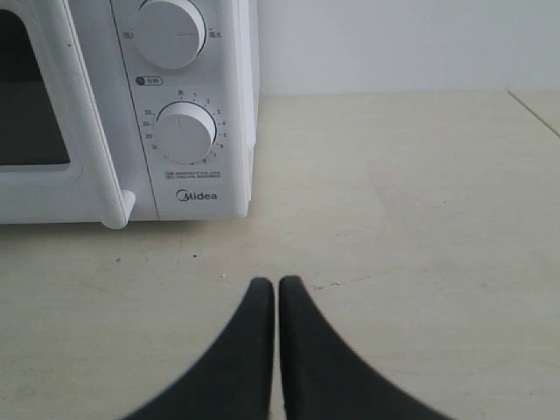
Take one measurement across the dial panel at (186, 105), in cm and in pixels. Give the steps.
Physical size: about 7.8 cm
Edge pixels: (136, 110), (239, 101)
Size in the image = sqrt((239 - 136)^2 + (110 - 101)^2) = 103 px
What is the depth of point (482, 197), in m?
0.450
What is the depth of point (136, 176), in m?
0.362
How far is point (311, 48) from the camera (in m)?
0.629
